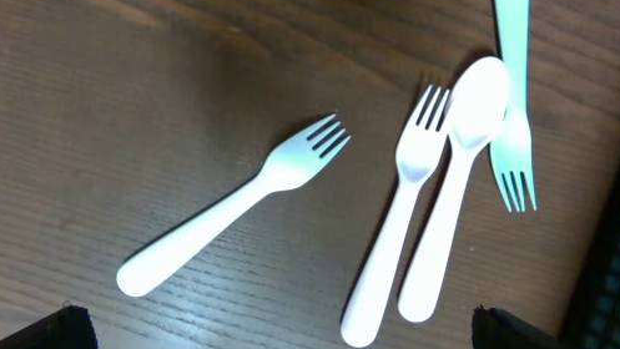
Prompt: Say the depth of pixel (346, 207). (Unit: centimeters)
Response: 24.4 cm

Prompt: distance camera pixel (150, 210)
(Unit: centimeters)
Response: 22.9 cm

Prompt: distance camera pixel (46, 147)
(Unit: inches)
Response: 8.6 in

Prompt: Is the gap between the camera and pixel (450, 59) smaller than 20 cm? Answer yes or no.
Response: no

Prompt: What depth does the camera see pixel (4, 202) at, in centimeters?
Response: 21.7 cm

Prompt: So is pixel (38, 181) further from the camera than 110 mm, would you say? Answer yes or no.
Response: yes

